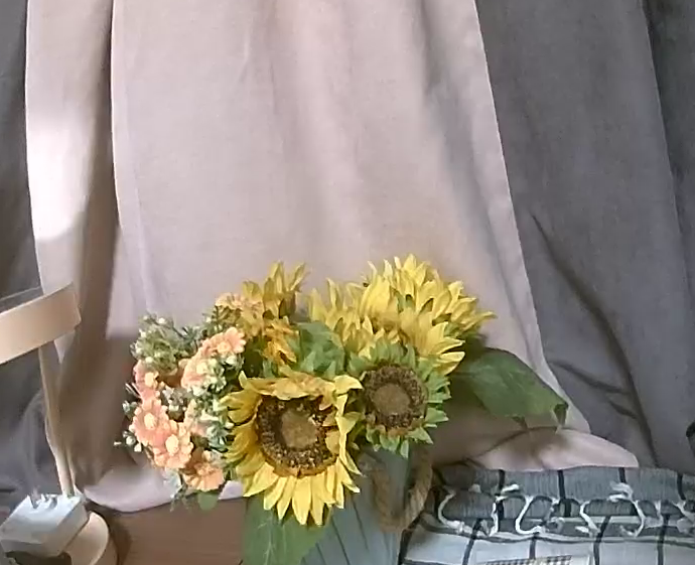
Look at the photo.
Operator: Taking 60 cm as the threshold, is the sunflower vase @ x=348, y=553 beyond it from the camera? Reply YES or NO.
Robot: NO
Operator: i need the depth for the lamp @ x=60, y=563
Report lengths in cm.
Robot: 55.3 cm
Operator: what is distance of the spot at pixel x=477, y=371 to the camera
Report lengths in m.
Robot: 0.524 m
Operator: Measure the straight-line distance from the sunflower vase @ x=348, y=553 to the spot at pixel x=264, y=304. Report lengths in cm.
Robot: 21.4 cm
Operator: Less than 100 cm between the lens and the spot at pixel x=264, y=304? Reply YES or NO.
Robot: YES
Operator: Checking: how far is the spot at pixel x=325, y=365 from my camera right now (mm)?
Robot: 402 mm
